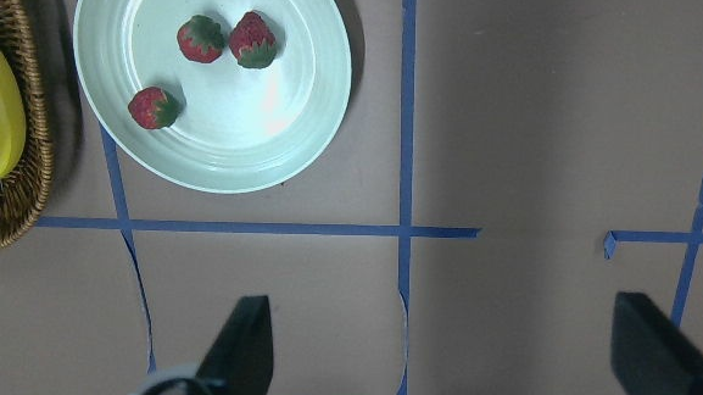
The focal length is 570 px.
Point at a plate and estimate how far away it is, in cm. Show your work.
Location: (252, 127)
Endpoints: (74, 53), (349, 53)
Apparent span = 349 - 74 = 275 px
Real span: about 19.5 cm
Depth = focal length * real span / apparent span = 570 * 19.5 / 275 = 40.4 cm
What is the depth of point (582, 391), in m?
0.531
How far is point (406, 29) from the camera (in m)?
0.412
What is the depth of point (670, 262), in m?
0.476
